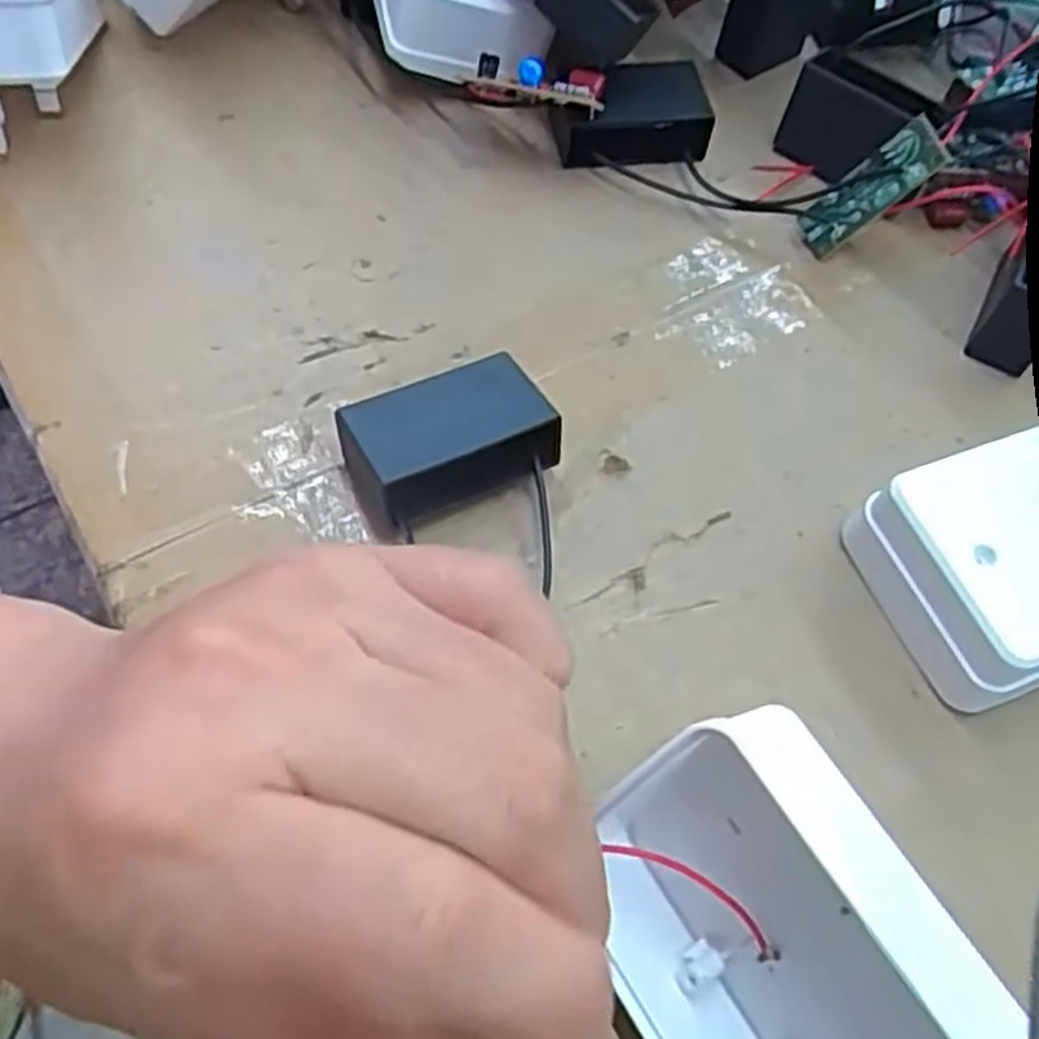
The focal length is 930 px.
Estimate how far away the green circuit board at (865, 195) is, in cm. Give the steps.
Edge pixels: (805, 246), (937, 134)
True span ≈ 5.1 cm
Apparent span = sqrt((937 - 805)^2 + (246 - 134)^2) = 173 px
Distance = focal length * true span / apparent span = 930 * 5.1 / 173 = 27.4 cm
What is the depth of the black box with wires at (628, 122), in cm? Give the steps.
Edge pixels: (548, 119), (713, 110)
True span ≈ 5.4 cm
Apparent span = sqrt((713 - 548)^2 + (119 - 110)^2) = 165 px
Distance = focal length * true span / apparent span = 930 * 5.4 / 165 = 30.4 cm
